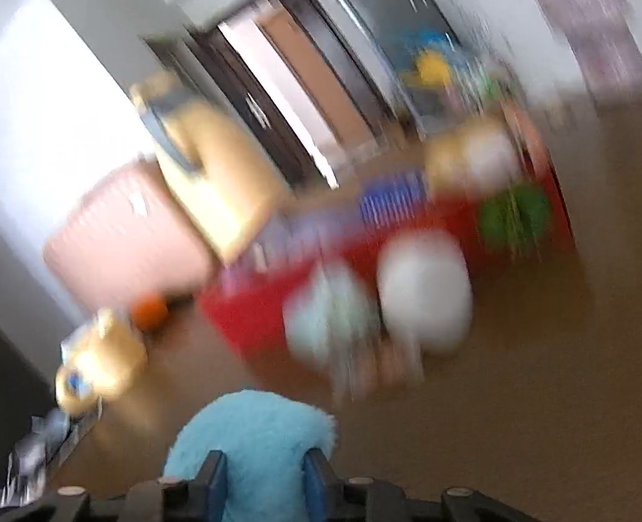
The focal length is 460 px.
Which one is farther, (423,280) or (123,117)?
(123,117)

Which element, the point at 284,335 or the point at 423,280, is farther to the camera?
the point at 284,335

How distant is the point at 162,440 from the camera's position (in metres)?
0.377

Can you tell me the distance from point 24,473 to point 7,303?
413.8 cm

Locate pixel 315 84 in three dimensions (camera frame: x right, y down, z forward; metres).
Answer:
(-0.016, -1.973, 4.837)

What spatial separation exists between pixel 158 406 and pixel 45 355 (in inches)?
171.82

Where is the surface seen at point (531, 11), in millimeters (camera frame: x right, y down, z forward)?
(695, -841, 1217)

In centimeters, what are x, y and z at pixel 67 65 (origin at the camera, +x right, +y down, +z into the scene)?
(-165.3, -144.3, 260.7)

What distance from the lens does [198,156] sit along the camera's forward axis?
59.3 centimetres

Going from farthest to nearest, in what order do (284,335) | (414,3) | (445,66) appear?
(414,3) → (445,66) → (284,335)

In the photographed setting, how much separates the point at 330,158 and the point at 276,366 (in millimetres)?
4983

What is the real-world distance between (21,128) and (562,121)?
354.9cm

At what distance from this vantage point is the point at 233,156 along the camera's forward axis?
24.09 inches

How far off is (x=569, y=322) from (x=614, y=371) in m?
0.051

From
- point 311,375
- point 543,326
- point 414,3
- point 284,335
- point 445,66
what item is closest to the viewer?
point 543,326

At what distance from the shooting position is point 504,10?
4.798 ft

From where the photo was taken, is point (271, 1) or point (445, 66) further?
point (271, 1)

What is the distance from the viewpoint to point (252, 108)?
4432 millimetres

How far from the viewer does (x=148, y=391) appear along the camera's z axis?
0.496m

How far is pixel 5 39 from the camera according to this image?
251.3cm

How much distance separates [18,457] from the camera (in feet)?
1.469

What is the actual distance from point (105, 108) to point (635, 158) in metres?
3.090

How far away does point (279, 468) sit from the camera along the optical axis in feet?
0.437
